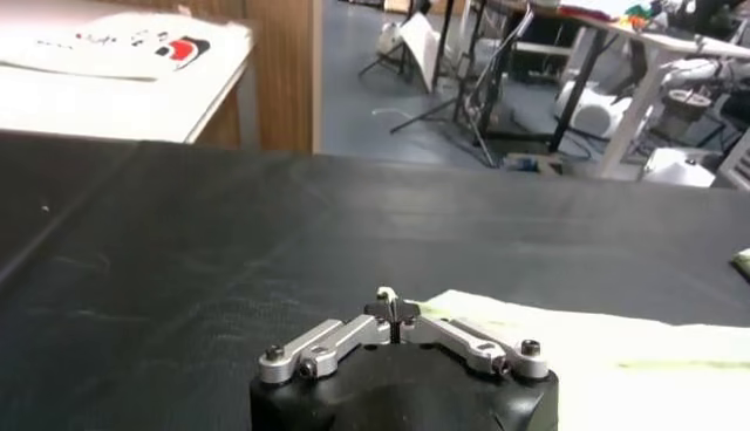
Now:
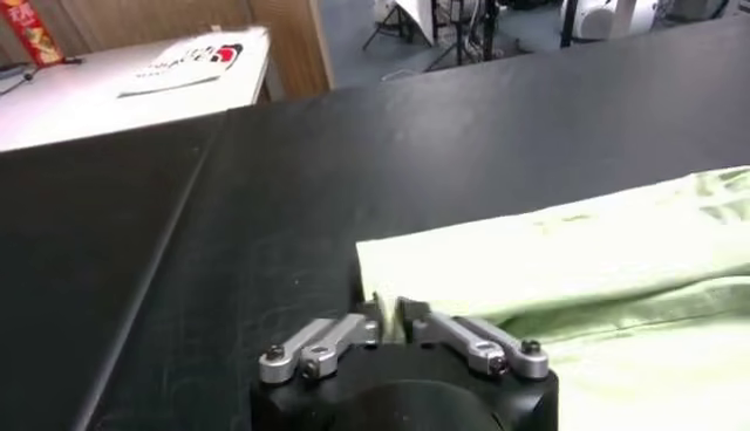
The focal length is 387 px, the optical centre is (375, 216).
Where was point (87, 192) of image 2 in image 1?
out of view
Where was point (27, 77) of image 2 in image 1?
out of view
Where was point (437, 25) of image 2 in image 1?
[439, 73]
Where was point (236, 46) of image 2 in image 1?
[200, 42]
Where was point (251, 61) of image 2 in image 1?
[215, 70]
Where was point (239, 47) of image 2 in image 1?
[205, 45]
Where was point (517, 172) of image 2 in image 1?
out of view
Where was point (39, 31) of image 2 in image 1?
out of view
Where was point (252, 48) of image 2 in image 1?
[223, 51]
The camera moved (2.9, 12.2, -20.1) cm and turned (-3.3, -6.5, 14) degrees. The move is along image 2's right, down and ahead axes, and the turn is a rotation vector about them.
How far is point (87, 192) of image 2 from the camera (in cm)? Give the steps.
Match in image 1: out of view, so can't triangulate
Depth ≈ 46.7 cm
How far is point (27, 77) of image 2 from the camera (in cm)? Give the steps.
Match in image 1: out of view, so can't triangulate
Depth ≈ 91.7 cm
